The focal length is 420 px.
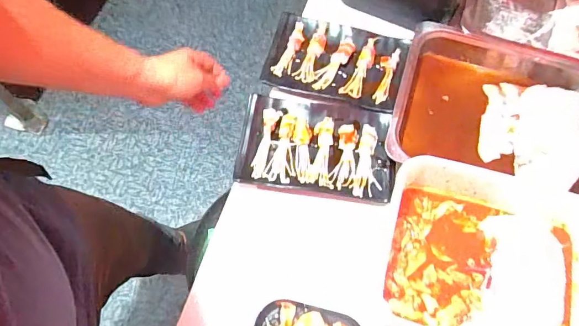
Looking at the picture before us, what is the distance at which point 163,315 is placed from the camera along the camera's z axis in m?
1.32

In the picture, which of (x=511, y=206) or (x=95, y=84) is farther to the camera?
(x=511, y=206)

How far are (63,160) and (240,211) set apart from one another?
1118 millimetres

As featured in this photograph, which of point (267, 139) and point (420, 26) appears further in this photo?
point (420, 26)

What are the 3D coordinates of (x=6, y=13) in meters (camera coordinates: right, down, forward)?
(-0.255, -0.134, 0.381)

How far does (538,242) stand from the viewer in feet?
2.13

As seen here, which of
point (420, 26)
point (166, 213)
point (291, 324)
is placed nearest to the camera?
point (291, 324)

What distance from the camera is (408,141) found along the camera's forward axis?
2.401 feet

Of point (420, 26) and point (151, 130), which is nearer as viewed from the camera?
point (420, 26)

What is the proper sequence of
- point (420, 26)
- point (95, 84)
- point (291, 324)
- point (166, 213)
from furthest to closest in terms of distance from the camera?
1. point (166, 213)
2. point (420, 26)
3. point (291, 324)
4. point (95, 84)

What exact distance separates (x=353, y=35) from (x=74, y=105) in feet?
4.00

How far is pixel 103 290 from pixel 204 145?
901 millimetres

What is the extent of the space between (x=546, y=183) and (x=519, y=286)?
17.5 cm

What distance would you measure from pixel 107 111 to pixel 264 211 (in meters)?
1.16

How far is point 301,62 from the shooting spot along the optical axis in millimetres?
748

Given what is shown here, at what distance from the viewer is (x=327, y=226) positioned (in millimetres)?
652

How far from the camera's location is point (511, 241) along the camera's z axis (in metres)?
0.64

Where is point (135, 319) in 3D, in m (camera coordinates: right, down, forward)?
(-0.476, 0.483, 1.306)

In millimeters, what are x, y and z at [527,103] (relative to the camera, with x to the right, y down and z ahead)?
(406, -101, 724)

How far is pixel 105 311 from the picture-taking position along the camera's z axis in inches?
50.99

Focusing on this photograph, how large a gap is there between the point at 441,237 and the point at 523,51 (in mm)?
364

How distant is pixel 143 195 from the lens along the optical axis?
4.826 ft

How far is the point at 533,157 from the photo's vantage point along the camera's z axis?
0.69 meters
